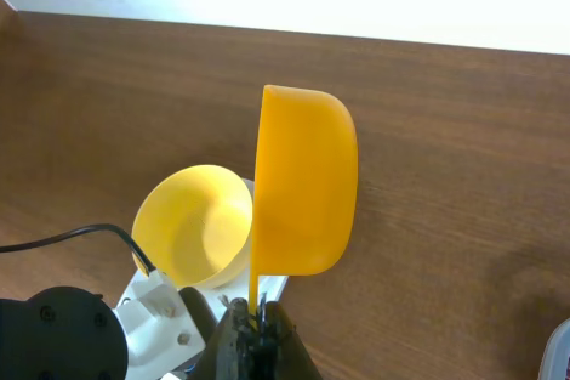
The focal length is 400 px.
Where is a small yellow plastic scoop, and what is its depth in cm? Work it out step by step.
Position in the image: (306, 176)
Endpoints: (253, 198), (354, 203)
Apparent span = √((354 − 253)² + (203 − 198)²) = 101 px
Physical span ≈ 2.7 cm
Distance from the camera = focal length × physical span ÷ apparent span = 400 × 2.7 ÷ 101 = 10.7 cm
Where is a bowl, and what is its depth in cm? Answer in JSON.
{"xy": [193, 219], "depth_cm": 40.6}
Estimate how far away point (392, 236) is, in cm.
37.9
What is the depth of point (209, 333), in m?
0.25
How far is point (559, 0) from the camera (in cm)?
38.4
